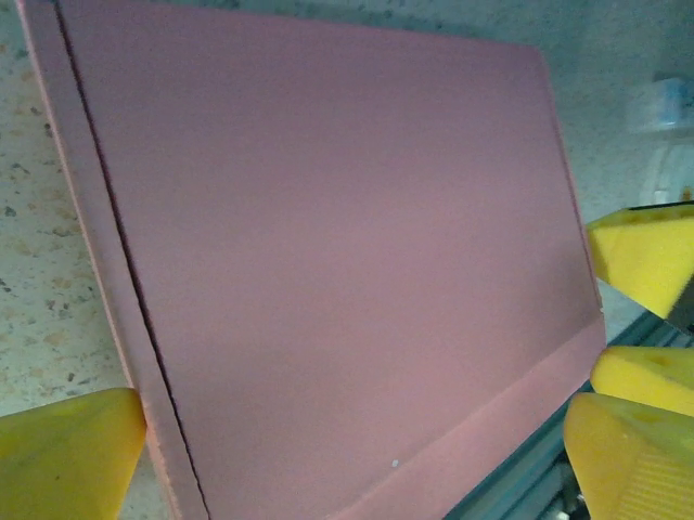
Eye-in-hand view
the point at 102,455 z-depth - 79 millimetres.
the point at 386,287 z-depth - 128 millimetres.
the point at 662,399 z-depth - 112 millimetres.
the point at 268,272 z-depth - 106 millimetres.
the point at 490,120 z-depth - 170 millimetres.
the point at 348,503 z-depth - 114 millimetres.
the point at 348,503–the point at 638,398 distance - 86 millimetres.
